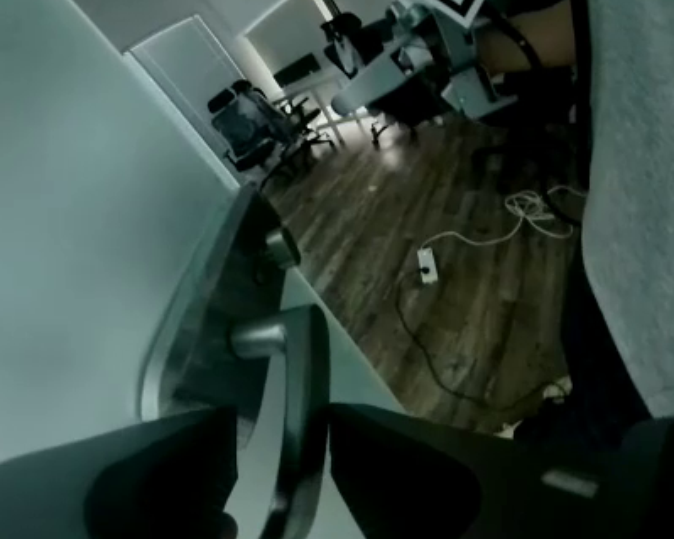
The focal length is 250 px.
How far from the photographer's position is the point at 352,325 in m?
1.301

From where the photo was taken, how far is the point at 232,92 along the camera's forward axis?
2.384m

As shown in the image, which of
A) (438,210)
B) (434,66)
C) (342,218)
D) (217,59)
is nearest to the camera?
(434,66)

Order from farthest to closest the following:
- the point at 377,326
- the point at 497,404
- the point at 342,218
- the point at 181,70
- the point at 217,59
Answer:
the point at 217,59
the point at 181,70
the point at 342,218
the point at 377,326
the point at 497,404

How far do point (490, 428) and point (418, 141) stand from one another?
224.6 cm

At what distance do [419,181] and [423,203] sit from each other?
259mm

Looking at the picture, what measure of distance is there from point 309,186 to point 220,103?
1517 mm

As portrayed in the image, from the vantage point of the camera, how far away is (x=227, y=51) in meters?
2.737

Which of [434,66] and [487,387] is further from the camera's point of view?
[487,387]

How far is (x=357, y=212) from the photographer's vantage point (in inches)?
74.78

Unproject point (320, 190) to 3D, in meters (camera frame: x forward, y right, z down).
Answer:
(2.355, -0.145, -0.750)

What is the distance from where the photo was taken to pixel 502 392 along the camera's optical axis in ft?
2.835

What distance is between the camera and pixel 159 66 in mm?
2090

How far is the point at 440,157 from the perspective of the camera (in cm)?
193.5

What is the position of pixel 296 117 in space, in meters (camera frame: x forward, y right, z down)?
(2.872, -0.437, -1.885)

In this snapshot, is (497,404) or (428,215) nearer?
(497,404)

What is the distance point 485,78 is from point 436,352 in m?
1.048

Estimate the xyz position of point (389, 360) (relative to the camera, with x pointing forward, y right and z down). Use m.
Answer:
(1.108, 0.241, 0.402)

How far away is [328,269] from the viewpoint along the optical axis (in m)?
1.628

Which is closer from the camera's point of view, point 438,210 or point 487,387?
point 487,387

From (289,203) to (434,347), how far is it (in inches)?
74.57

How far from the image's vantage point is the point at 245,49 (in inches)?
116.18

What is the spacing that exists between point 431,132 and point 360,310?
190.1cm
